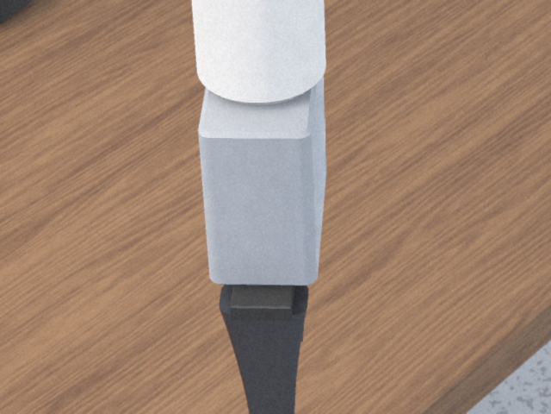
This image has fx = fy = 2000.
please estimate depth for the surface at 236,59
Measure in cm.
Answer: 61.5 centimeters
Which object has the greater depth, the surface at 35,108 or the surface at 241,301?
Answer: the surface at 35,108
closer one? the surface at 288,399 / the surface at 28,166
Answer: the surface at 288,399
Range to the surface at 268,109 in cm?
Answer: 62.5 centimeters
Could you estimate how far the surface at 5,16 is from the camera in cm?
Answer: 110.8 centimeters
